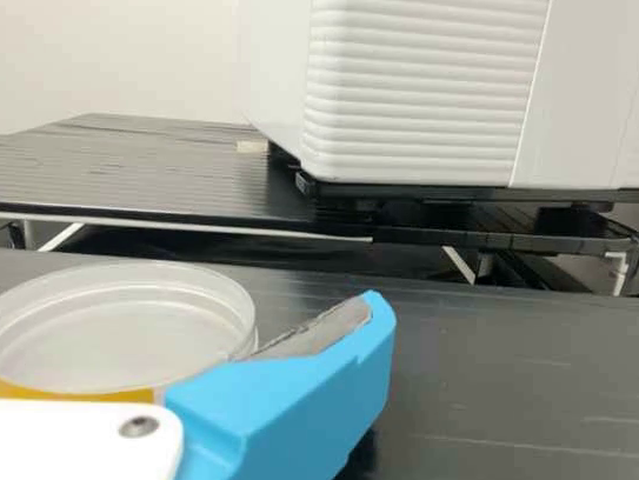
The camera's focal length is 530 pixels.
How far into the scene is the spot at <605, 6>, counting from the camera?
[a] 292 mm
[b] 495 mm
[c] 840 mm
a
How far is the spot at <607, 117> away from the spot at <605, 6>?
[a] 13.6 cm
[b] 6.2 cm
b
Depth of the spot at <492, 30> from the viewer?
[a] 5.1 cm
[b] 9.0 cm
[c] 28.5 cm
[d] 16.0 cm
c
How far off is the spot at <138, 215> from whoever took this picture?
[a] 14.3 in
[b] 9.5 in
a
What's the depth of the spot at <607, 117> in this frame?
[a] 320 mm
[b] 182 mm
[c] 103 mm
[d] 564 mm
a
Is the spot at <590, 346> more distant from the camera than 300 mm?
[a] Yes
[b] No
b
